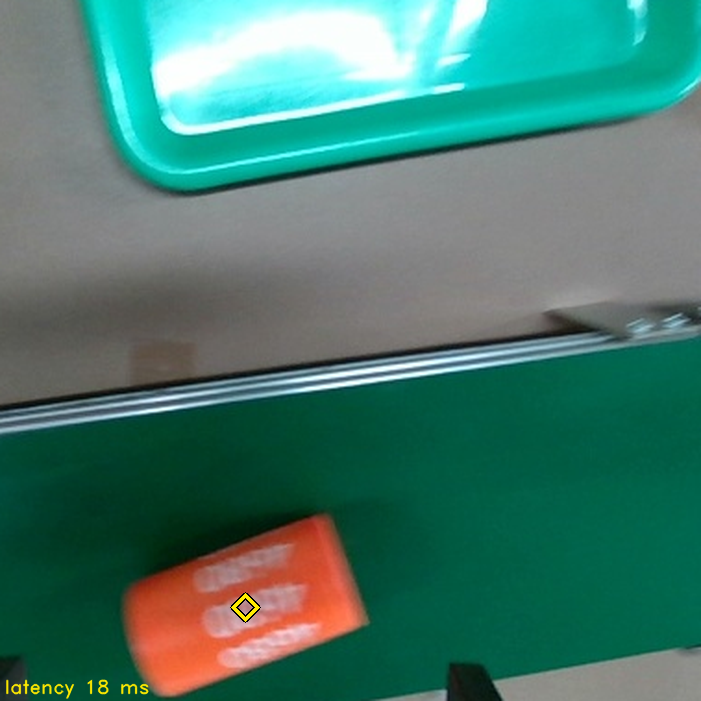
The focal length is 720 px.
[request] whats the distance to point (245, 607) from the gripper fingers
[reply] 3.8 inches
